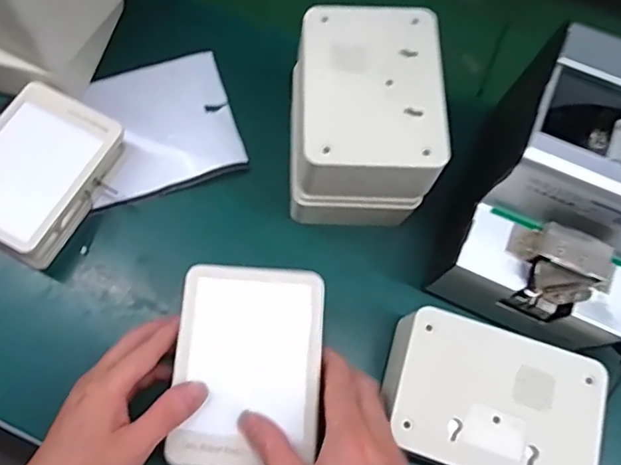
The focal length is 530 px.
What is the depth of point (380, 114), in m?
0.39
